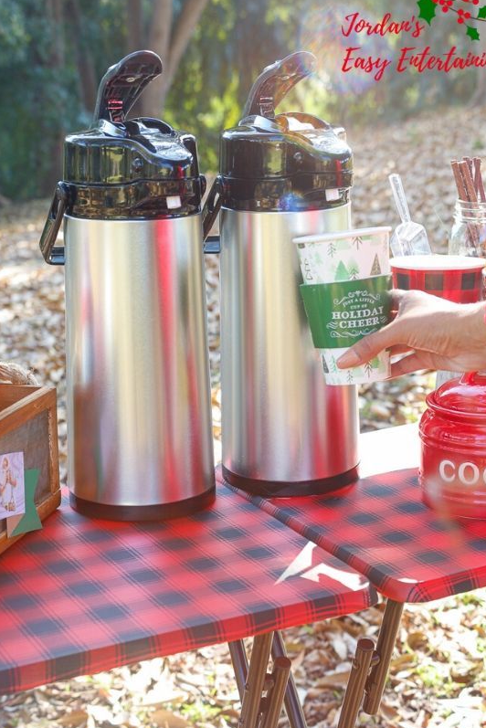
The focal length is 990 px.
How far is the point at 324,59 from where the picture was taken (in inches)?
398

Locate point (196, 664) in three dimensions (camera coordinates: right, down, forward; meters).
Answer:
(-0.11, 0.72, 2.38)

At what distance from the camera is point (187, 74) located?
37.7 feet

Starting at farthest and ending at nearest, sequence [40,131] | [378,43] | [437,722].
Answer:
[378,43] → [40,131] → [437,722]

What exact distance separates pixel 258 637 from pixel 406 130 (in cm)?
758

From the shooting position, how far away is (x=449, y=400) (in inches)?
47.5

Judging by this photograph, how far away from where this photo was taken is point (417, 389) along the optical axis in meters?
3.53

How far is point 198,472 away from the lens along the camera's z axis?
3.95 feet

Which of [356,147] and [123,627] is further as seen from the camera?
[356,147]

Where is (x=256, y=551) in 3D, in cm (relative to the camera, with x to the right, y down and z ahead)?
(2, 21, 113)

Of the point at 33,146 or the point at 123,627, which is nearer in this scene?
the point at 123,627

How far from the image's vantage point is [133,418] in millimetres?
1151

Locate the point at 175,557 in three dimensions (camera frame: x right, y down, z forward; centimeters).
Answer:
(-8, 22, 111)

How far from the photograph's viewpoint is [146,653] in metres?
0.94

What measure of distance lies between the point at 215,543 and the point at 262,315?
0.28 m

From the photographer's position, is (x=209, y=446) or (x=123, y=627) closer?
(x=123, y=627)

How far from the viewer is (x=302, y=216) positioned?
116 cm

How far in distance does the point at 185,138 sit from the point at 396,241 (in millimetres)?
389

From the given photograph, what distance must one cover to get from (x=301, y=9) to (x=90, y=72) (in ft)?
9.44

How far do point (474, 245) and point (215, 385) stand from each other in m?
2.40

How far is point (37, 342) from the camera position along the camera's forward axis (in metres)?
4.43

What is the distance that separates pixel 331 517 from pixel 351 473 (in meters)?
0.11

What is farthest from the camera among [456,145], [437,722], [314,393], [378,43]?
[378,43]
